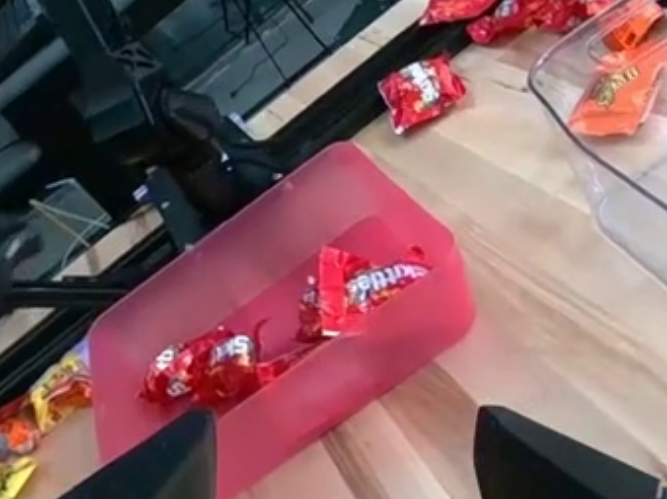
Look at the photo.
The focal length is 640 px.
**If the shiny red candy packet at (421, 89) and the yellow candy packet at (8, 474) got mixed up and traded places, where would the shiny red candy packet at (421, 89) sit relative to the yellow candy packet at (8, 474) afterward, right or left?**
left

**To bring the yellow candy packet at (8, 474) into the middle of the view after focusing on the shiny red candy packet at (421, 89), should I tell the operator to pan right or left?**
left

